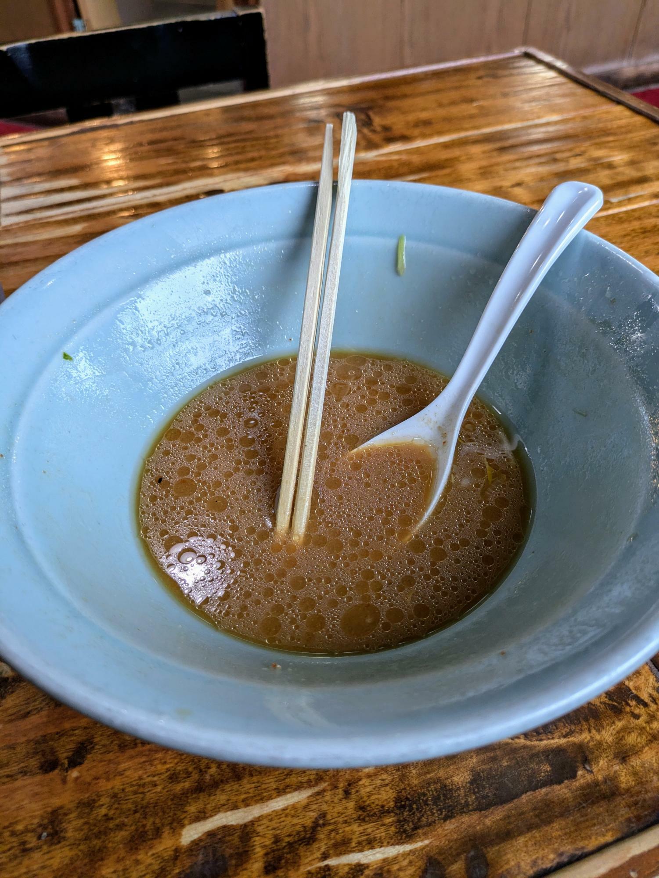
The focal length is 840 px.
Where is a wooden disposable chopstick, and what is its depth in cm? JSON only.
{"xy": [326, 330], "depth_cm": 28.9}
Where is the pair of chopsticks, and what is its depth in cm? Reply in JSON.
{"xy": [310, 330], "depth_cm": 29.0}
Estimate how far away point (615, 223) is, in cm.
33.5
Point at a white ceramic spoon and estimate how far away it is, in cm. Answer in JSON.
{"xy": [495, 329], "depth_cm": 28.4}
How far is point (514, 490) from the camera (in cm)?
27.8
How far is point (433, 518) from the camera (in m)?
0.275
